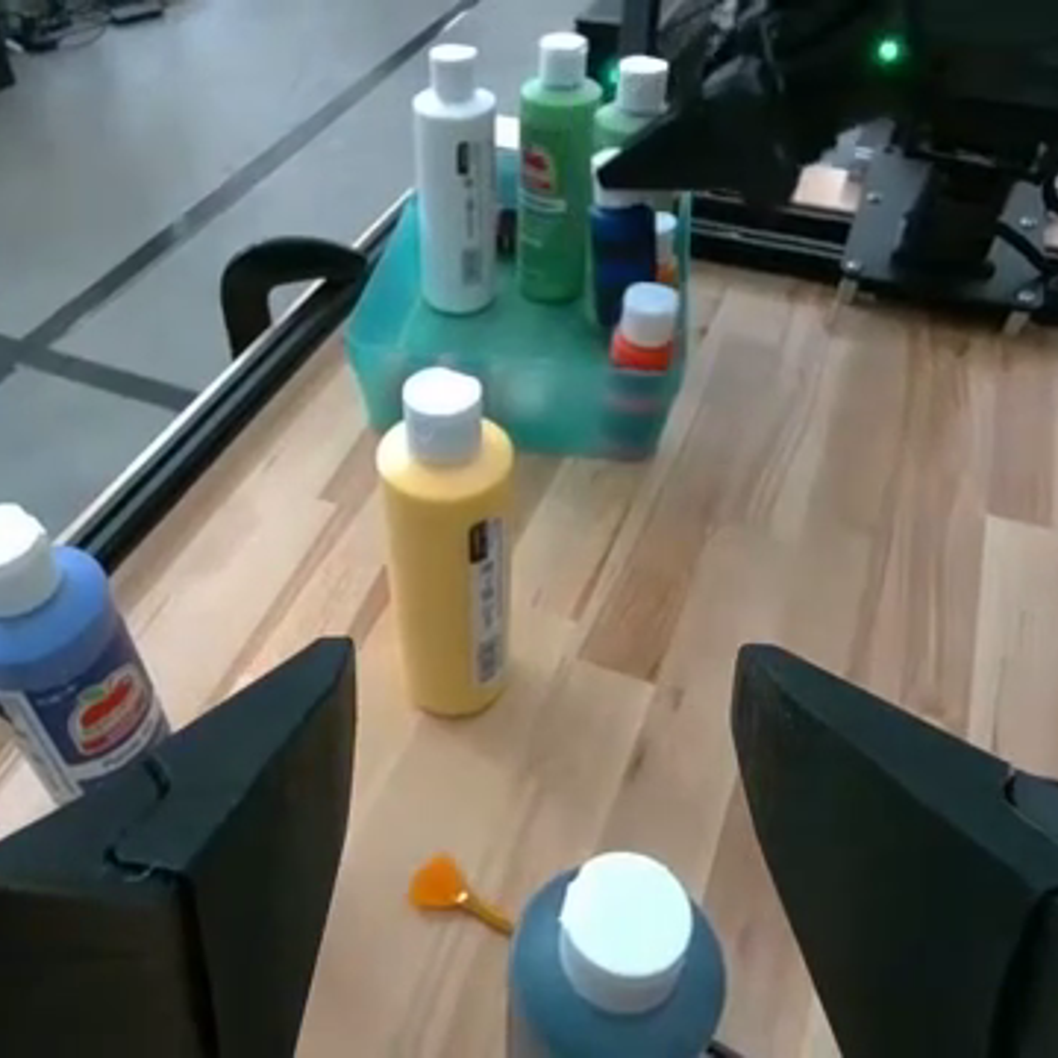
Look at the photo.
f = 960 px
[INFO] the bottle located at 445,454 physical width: 0.043 m
